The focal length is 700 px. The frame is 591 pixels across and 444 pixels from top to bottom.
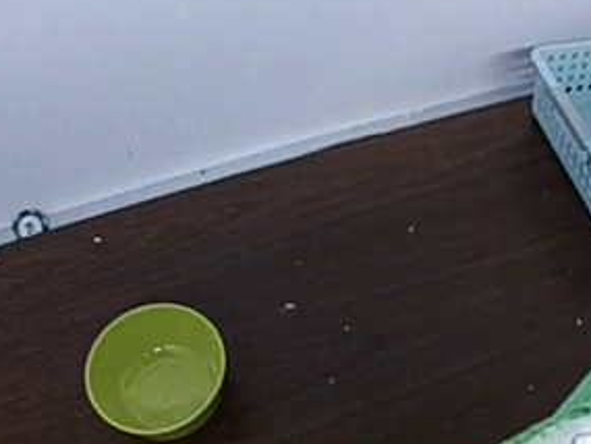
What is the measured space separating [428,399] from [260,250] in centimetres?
21.5

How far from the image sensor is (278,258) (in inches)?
25.42

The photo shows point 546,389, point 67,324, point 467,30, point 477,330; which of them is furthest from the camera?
point 467,30

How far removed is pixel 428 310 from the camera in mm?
589

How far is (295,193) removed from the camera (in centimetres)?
69.7

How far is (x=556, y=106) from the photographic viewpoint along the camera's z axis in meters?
0.639

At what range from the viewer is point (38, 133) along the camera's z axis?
0.659 meters

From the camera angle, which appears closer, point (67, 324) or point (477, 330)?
point (477, 330)

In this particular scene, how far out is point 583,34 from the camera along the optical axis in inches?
30.02

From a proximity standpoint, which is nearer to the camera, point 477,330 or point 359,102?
point 477,330

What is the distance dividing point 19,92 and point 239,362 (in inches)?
12.65

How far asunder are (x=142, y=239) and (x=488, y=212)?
1.110ft

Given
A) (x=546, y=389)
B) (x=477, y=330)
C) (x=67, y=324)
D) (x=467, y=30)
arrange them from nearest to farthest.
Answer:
(x=546, y=389), (x=477, y=330), (x=67, y=324), (x=467, y=30)

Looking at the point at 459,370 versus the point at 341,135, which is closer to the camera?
the point at 459,370

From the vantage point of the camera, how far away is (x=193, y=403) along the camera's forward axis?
1.778 ft

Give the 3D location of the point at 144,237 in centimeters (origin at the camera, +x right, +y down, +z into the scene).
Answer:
(-14.9, 1.6, 67.9)

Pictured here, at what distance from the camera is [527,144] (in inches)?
27.92

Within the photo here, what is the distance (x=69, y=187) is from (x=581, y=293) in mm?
520

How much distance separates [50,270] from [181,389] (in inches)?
8.08

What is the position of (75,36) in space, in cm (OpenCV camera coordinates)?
(-20.3, -16.3, 59.9)

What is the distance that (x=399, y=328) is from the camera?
0.581 meters

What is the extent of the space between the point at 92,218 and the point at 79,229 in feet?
0.057

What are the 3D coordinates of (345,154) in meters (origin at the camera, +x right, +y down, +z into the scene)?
(0.052, -0.070, 0.725)
